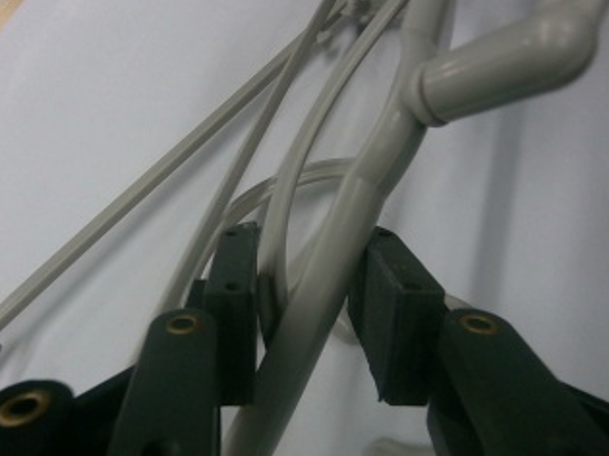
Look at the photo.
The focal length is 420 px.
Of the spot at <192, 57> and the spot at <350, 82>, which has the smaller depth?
spot at <350, 82>
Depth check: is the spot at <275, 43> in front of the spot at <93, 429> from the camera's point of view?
No
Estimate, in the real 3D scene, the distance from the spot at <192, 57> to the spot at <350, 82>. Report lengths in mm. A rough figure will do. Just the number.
115
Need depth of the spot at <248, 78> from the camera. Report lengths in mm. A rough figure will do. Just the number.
250
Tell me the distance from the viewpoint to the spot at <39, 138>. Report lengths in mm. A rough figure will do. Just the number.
270
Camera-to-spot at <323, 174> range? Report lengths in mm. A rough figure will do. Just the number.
195
